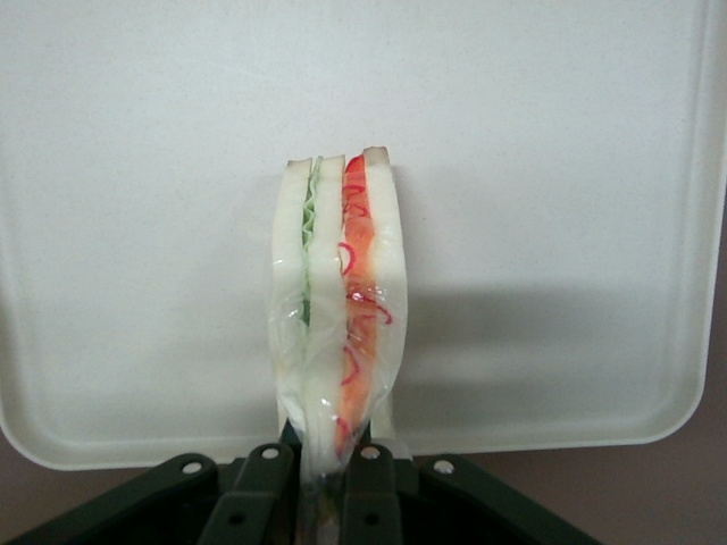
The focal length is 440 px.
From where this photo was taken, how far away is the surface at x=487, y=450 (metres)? 0.248 metres
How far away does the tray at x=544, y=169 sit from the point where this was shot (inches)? 8.8 inches
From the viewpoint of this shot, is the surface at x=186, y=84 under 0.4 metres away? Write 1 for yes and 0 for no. 1
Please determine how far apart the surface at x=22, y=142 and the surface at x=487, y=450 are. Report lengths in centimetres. 29.1 centimetres
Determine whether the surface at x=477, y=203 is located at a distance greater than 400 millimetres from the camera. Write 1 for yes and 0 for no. 0
